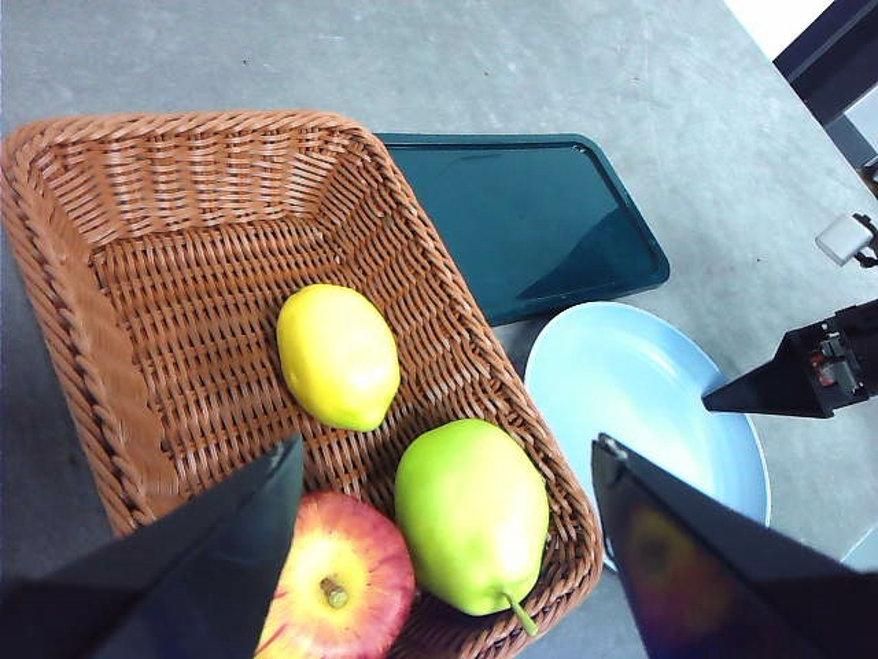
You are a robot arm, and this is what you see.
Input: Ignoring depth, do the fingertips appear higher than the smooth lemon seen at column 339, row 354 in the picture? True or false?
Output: False
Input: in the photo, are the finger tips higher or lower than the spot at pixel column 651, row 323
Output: Lower
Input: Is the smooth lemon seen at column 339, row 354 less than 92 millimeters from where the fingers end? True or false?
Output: False
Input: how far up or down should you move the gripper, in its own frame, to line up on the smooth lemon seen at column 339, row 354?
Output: 41 millimeters down
